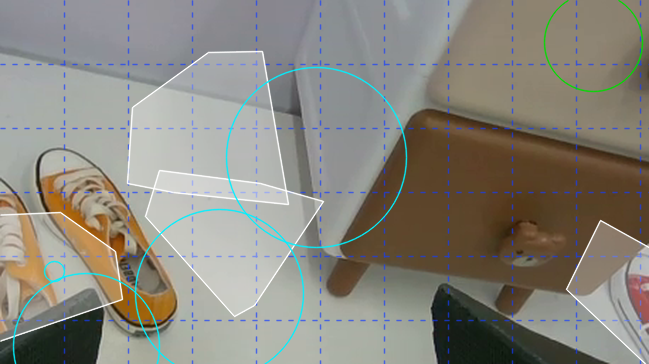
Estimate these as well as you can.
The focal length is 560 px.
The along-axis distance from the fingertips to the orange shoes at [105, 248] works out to 244 millimetres.
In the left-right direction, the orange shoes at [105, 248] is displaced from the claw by 154 millimetres left.
